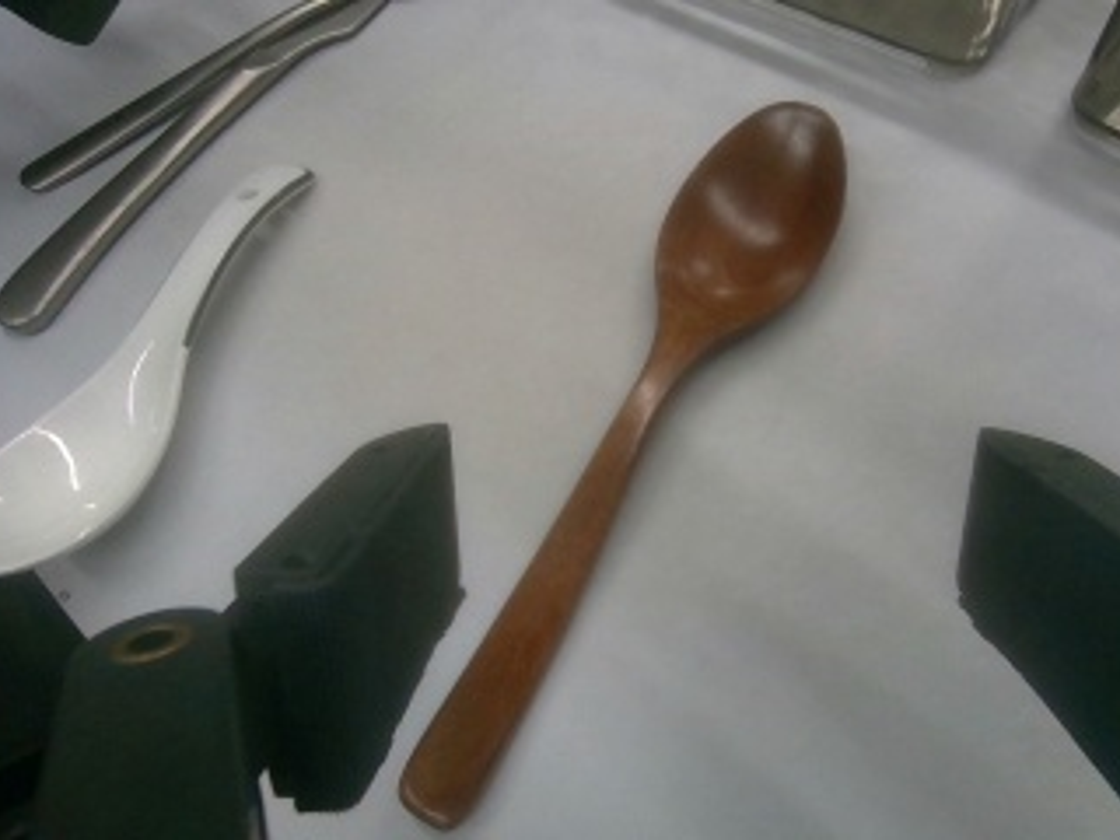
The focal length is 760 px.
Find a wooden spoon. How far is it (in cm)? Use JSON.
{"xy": [670, 330], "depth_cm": 17.7}
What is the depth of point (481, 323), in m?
0.198
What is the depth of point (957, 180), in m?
0.199
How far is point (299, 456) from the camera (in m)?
0.188
